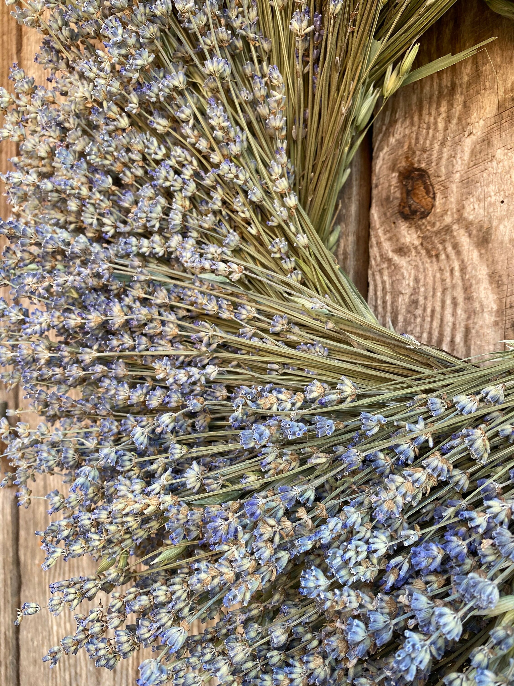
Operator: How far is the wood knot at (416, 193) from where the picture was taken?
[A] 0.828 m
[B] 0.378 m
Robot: [B] 0.378 m
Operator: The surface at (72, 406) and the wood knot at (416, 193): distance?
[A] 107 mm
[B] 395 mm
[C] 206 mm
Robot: [C] 206 mm
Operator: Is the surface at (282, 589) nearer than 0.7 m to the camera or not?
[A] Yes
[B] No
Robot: [A] Yes
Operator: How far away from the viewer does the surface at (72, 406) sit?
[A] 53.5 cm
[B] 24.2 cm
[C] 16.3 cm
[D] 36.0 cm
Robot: [D] 36.0 cm
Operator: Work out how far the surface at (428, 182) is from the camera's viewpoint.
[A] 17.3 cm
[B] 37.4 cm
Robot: [B] 37.4 cm
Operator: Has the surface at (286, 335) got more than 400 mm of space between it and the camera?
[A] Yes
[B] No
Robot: [B] No
